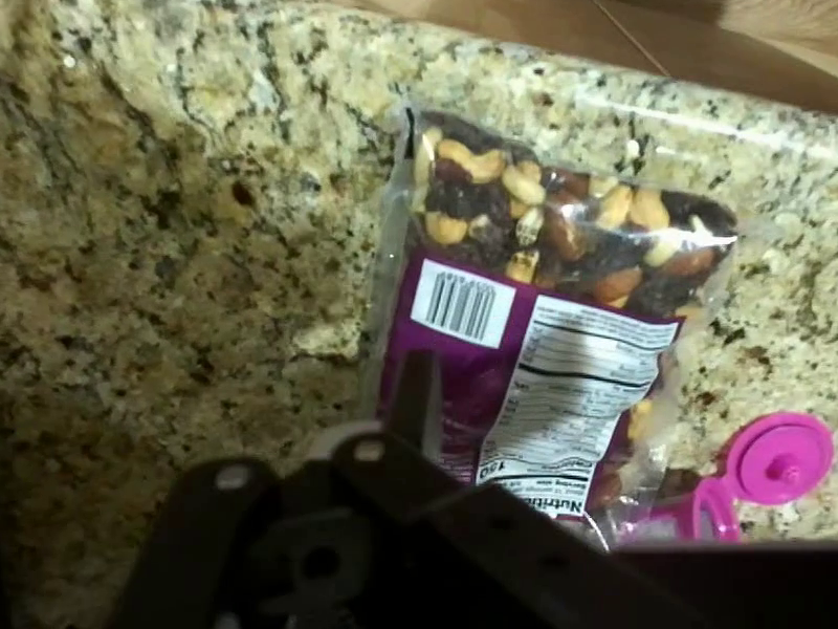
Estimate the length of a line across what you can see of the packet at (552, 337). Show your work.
Physical size ≈ 13.1 cm
Edge pixels: (375, 280), (675, 377)
Size in the image = √((675 - 375)² + (377 - 280)²) = 315 px
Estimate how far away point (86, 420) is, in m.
0.359
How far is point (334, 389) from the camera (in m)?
0.353
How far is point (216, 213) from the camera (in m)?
0.314
